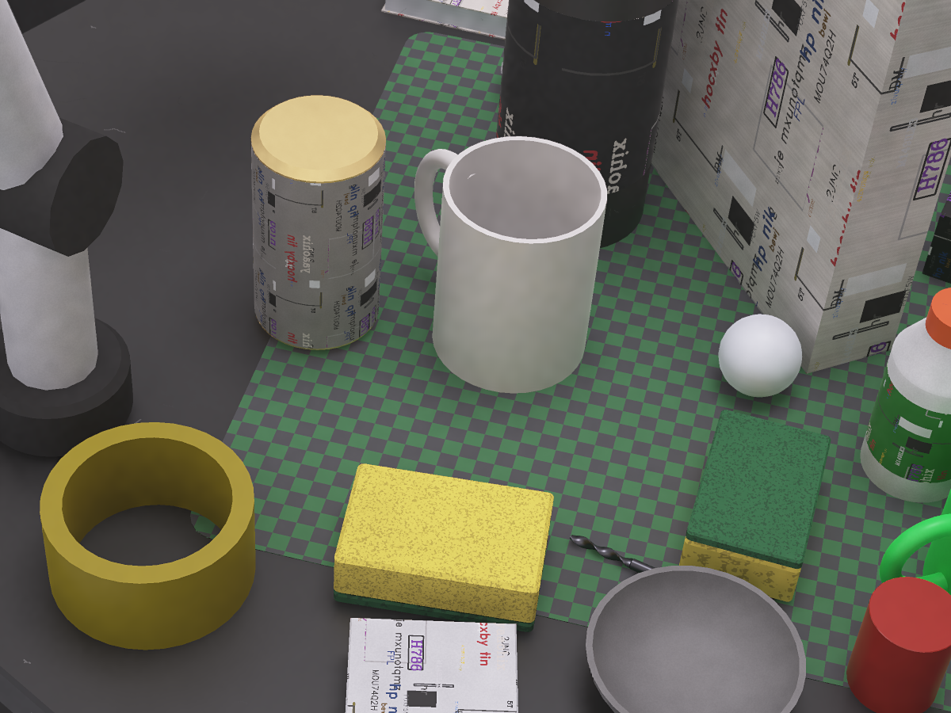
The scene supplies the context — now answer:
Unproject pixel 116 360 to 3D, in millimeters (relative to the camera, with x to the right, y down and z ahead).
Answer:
(-176, 2, 958)

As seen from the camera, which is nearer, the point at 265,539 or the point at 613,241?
the point at 265,539

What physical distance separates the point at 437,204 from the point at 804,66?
9.61 inches

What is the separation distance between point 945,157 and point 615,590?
27.0cm

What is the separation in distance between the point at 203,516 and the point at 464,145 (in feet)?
1.039

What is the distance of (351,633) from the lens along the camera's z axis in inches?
33.85

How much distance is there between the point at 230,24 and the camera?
121.7 cm

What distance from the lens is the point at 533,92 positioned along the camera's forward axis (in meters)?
1.023

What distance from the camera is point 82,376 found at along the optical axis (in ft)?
3.100

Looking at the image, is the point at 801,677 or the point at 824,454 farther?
the point at 824,454

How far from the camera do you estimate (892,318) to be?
3.370ft

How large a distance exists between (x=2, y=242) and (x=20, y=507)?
13.5cm

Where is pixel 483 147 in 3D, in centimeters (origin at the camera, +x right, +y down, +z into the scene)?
(0.4, -10.5, 98.5)

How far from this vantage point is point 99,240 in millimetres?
1069

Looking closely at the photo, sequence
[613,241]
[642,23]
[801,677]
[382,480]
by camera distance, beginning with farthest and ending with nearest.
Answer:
1. [613,241]
2. [642,23]
3. [382,480]
4. [801,677]

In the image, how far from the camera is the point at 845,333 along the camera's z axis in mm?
1019

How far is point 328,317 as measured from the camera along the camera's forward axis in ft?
3.277

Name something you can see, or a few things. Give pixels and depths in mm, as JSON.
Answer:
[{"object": "sponge", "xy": [442, 547], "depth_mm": 891}, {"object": "ball", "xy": [760, 356], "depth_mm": 987}]
